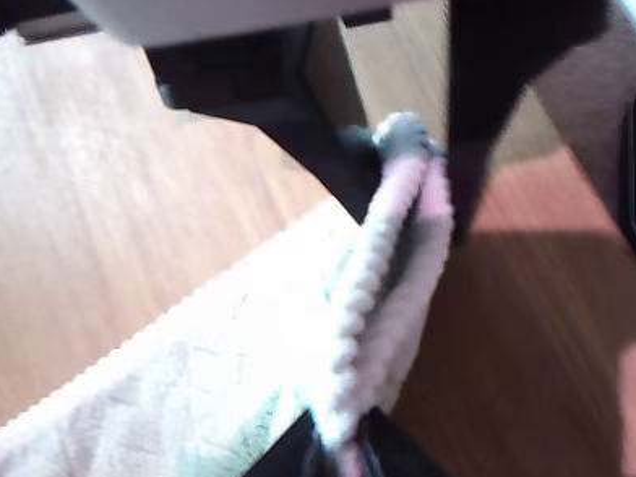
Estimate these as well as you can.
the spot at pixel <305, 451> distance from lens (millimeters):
107
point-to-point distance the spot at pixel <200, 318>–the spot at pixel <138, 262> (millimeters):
52
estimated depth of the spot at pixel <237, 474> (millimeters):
230
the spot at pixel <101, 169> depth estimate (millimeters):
304
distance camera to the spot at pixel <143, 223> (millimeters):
290
